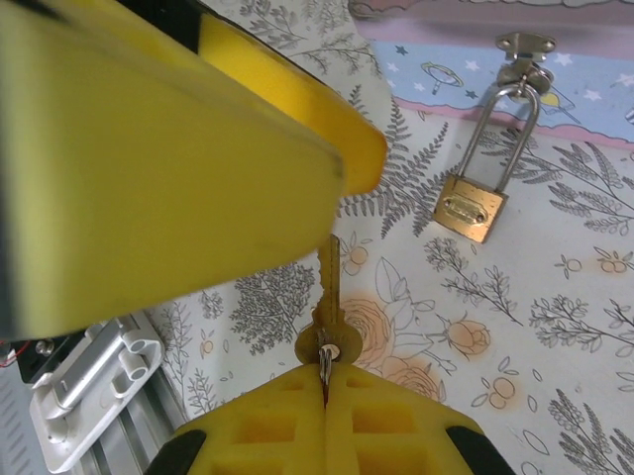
Query: Between point [136, 354] and point [512, 130], how far is it?
a) 0.26 m b) 0.52 m
Result: a
Query: Which object lies further away from the lens, point [556, 408] or point [512, 130]?
a) point [512, 130] b) point [556, 408]
Result: a
Query: Of the two, point [210, 381] and point [604, 258], which is closest to the camera?
a) point [210, 381] b) point [604, 258]
Result: b
Query: What's the distance to point [136, 354] from the camera position?
a) 0.39 m b) 0.25 m
Result: b
